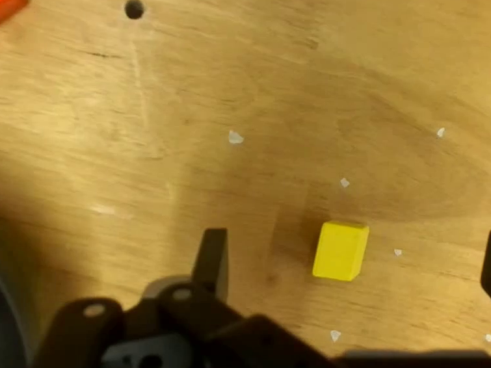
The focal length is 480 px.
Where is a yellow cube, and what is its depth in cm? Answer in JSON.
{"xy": [343, 237], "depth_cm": 23.8}
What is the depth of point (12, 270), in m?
0.21
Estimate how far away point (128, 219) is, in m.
0.24
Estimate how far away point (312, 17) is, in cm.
23.7
